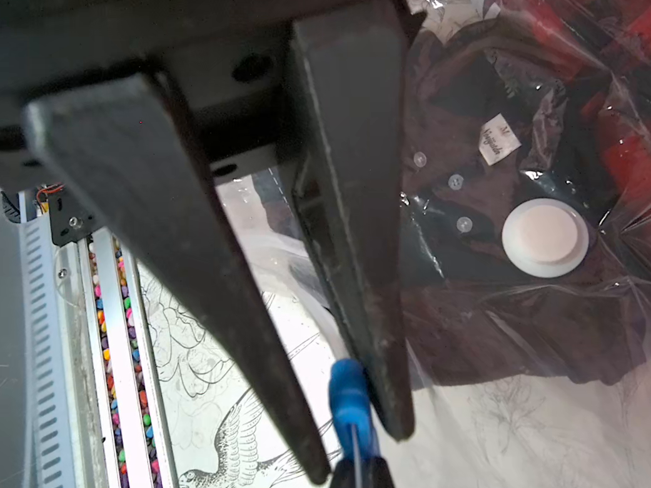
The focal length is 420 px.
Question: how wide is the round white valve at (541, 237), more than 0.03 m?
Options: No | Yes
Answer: Yes

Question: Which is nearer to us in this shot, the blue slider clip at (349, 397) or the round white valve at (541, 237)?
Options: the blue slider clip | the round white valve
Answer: the blue slider clip

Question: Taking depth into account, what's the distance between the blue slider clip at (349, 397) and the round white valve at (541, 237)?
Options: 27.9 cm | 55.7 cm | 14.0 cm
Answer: 27.9 cm

